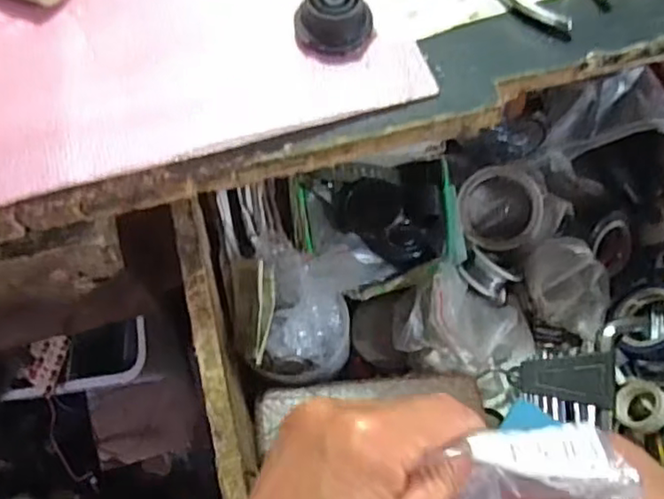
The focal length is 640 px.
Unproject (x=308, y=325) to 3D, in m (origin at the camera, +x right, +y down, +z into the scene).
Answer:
(-0.016, 0.050, 0.416)

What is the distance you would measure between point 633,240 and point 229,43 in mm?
318

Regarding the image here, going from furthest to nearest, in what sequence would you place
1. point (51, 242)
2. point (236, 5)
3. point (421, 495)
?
point (51, 242) > point (236, 5) > point (421, 495)

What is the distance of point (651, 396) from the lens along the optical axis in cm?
44.2

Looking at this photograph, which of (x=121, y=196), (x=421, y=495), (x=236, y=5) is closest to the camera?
(x=421, y=495)

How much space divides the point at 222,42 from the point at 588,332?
0.31 meters

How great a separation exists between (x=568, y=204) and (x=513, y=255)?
53 mm

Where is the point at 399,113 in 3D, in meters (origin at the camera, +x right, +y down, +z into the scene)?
(0.034, -0.068, 0.320)

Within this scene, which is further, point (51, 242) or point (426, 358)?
point (426, 358)

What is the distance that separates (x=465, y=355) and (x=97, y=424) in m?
0.65

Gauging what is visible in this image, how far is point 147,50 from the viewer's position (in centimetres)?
34.0

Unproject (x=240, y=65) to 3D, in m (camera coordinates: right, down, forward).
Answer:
(-0.048, -0.096, 0.333)

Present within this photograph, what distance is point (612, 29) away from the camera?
33.6cm

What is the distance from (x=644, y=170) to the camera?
44.1 cm

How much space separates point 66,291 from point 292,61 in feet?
0.74

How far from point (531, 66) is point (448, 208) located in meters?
0.14

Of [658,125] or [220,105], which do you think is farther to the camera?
[658,125]

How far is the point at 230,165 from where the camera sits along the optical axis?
315mm

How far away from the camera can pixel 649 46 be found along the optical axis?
0.33 meters

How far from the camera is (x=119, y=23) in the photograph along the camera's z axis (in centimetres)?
35.1

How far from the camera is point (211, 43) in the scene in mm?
341

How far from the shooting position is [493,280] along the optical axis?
0.47m
